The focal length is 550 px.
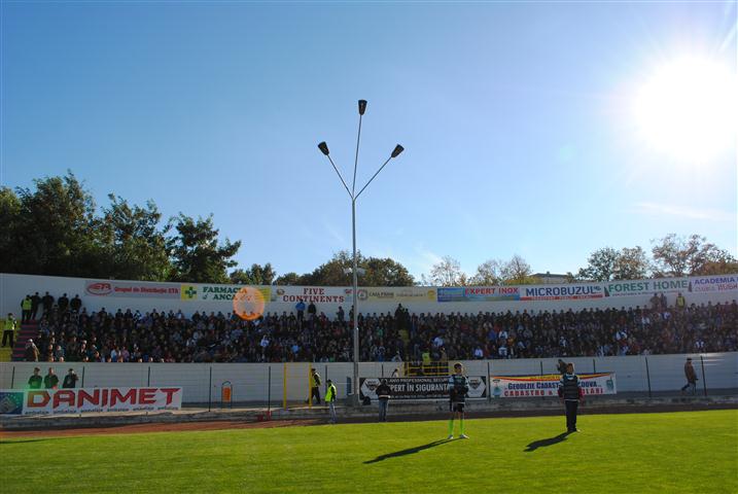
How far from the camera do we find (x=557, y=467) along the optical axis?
945 cm

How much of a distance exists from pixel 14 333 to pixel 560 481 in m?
31.8

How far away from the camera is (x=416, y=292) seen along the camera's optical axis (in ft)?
129

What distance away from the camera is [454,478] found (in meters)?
8.86

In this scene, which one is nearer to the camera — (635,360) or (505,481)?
(505,481)

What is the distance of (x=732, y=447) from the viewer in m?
11.1

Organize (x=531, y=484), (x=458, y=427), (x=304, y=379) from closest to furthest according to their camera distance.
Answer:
(x=531, y=484), (x=458, y=427), (x=304, y=379)

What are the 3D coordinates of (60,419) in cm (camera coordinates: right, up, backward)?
(-1192, -666, -2109)

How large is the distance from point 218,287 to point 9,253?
63.6ft

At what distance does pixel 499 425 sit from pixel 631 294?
90.6 ft

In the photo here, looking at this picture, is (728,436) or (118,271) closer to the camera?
(728,436)

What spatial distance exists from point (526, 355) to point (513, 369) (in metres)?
3.53

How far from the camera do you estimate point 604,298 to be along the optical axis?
40.2 meters

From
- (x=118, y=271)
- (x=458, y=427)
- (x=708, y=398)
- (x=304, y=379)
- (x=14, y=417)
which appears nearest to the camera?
(x=458, y=427)

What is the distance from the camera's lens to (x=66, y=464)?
430 inches

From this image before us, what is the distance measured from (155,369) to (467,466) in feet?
74.5

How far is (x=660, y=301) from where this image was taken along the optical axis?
38.9 meters

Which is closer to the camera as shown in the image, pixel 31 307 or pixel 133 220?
pixel 31 307

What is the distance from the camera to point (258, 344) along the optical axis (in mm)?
32844

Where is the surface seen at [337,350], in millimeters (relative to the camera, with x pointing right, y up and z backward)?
(-1933, -6267, -33094)

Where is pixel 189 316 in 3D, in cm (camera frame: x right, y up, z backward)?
(-1170, -454, -3569)

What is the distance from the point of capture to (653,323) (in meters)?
37.2

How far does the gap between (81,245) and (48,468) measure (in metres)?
40.6
